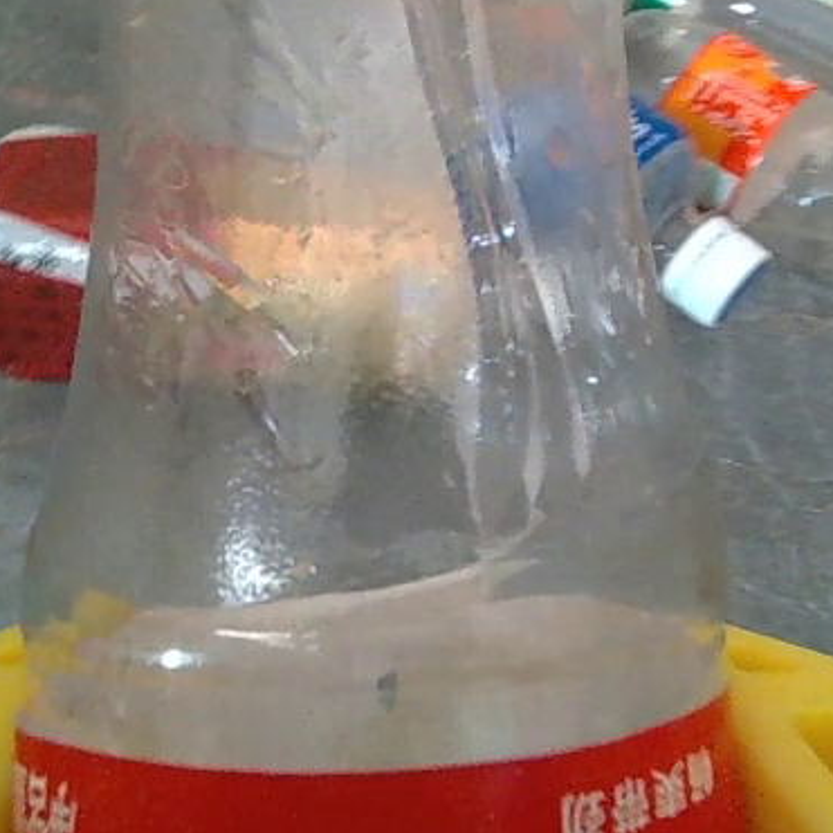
If this photo were rotated 90 degrees counterclockwise, would the red-and-white bottle at (21,257) be below or above the orange-labelled bottle at (746,97)?
[A] above
[B] below
[B]
If I drag the red-and-white bottle at (21,257) straight toward the orange-labelled bottle at (746,97), which way does it move in the image, left or right?
[A] right
[B] left
[A]
If fog creeps into the image from the bottom edge, which of the orange-labelled bottle at (746,97) or the red-and-white bottle at (21,257) is swallowed first?
[A] the orange-labelled bottle
[B] the red-and-white bottle
[B]
